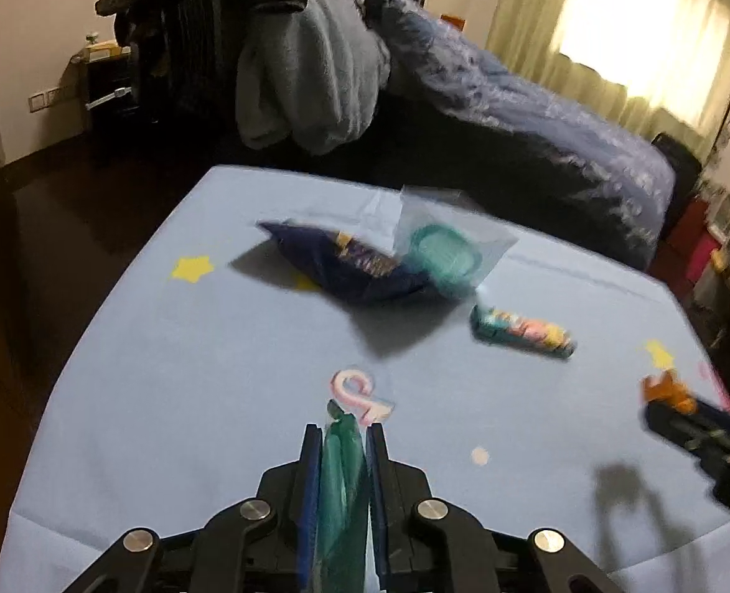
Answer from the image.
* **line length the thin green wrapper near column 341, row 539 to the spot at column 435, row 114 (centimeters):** 78.3
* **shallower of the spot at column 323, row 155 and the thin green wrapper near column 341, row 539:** thin green wrapper near column 341, row 539
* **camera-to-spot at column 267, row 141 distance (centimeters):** 61.2
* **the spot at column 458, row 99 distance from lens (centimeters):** 68.5
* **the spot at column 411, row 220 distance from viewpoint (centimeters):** 25.2
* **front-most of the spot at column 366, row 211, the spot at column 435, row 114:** spot at column 366, row 211
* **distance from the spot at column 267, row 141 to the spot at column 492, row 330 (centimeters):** 53.7
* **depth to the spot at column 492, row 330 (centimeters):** 23.4
